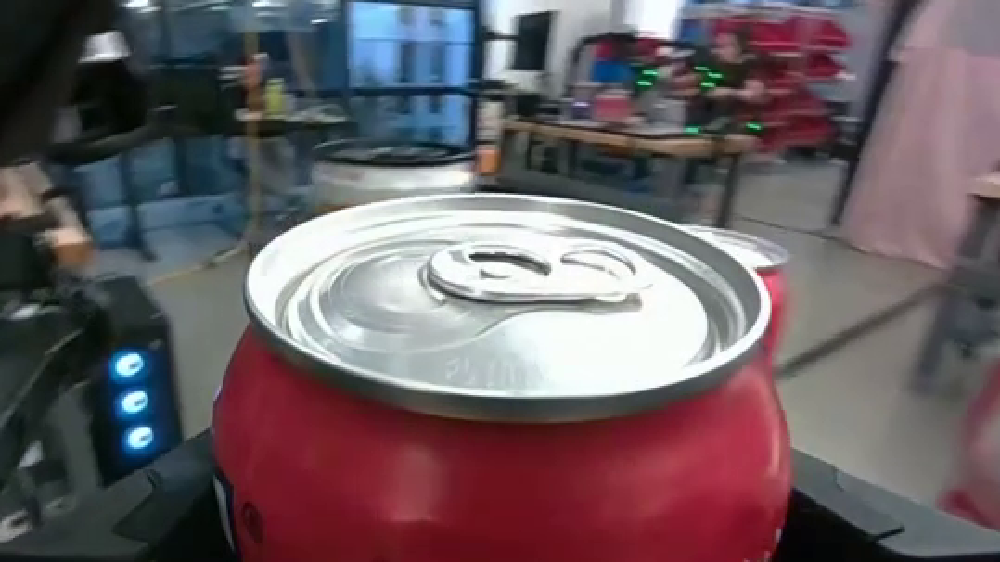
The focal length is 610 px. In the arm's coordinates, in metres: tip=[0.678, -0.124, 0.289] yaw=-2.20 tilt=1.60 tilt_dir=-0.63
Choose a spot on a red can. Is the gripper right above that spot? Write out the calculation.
Red can: at (500, 457)
Spot straight below the gripper: (486, 423)
Gap right in the image ≈ -0.004 m
Gap up in the image ≈ -0.047 m
Image right, in the arm's axes = (cos(yaw), sin(yaw)) = (cos(-2.20), sin(-2.20)) = (-0.589, -0.808)
Image up, in the arm's axes = (-sin(yaw), cos(yaw)) = (0.808, -0.589)
Move = gap right × image right + gap up × image up = -0.004 × (-0.589, -0.808) + (-0.047) × (0.808, -0.589) = (-0.036, 0.031) m
Goal = tip + move = (0.678, -0.124) + (-0.036, 0.031) = (0.642, -0.093) m
Length of the move = √((-0.036)² + 0.031²) = 0.048 m
Lined up (within 0.02 m)? 0.048 ≥ 0.02, so no
